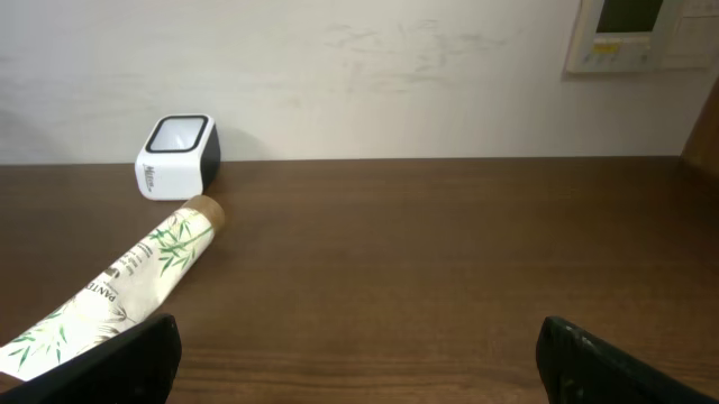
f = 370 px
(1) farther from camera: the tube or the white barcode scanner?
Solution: white barcode scanner
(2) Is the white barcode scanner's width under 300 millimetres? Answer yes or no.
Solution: Yes.
